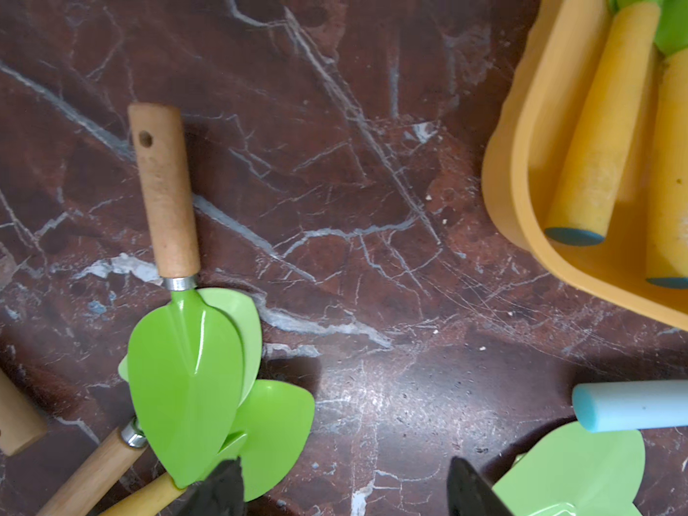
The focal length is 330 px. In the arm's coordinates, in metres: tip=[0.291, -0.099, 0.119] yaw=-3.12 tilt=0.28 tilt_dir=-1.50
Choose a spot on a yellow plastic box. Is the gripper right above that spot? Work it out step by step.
Yellow plastic box: pixel (531, 120)
Spot straight below the gripper: (345, 341)
Offset right in the image: about 0.066 m
Offset up in the image: about 0.100 m
Image right, in the arm's axes = (cos(yaw), sin(yaw)) = (cos(-3.12), sin(-3.12)) = (-1.000, -0.022)
Image up, in the arm's axes = (-sin(yaw), cos(yaw)) = (0.022, -1.000)
Move = offset right * image right + offset up * image up = 0.066 * (-1.000, -0.022) + 0.100 * (0.022, -1.000) = (-0.064, -0.101) m
Goal = tip + move = (0.291, -0.099) + (-0.064, -0.101) = (0.227, -0.200) m
Length of the move = sqrt((-0.064)^2 + (-0.101)^2) = 0.120 m
Lined up (within 0.02 m)? 0.120 >= 0.02, so no
